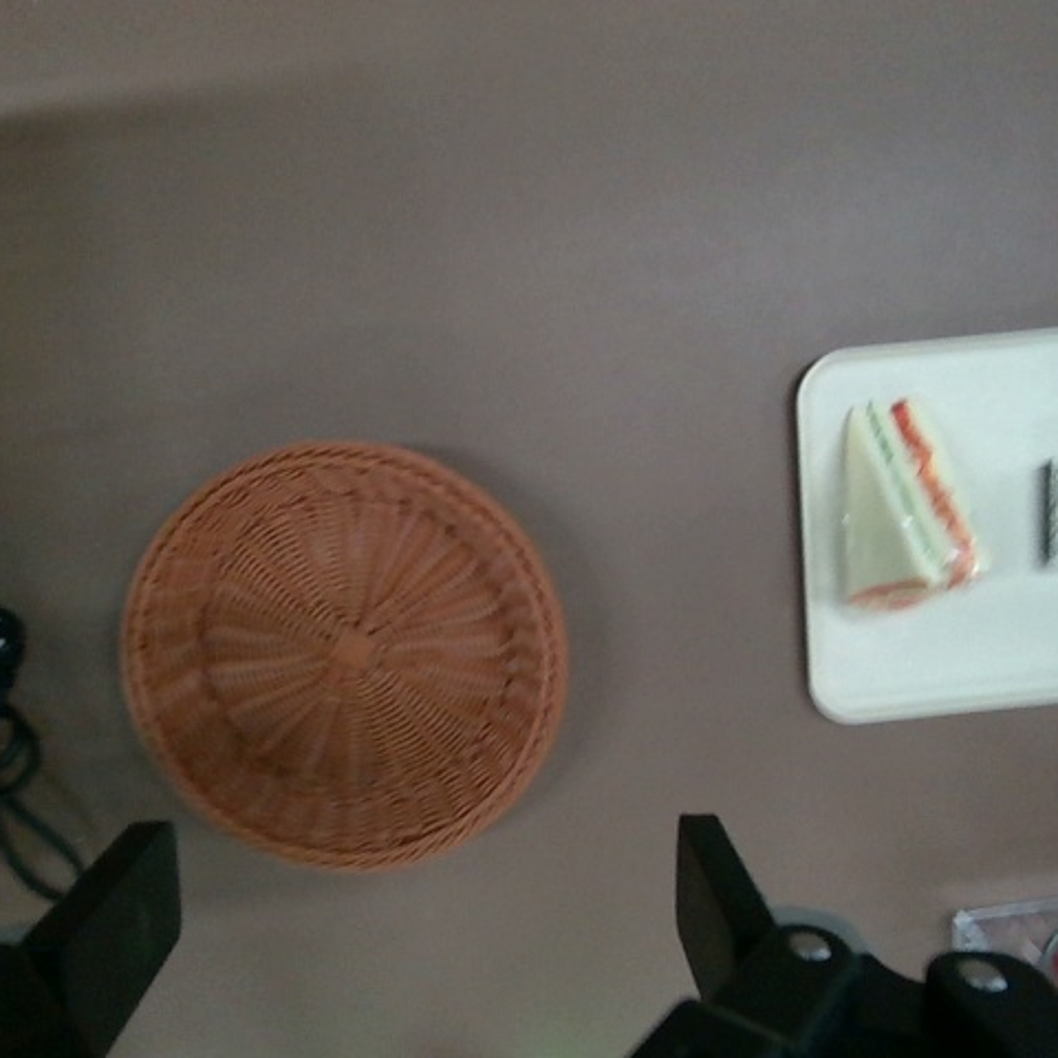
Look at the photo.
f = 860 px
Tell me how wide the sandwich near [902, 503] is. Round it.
8 centimeters
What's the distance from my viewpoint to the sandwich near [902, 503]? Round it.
60 centimeters
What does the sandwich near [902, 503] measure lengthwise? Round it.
14 centimeters
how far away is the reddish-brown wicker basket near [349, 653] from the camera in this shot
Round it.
61 centimeters
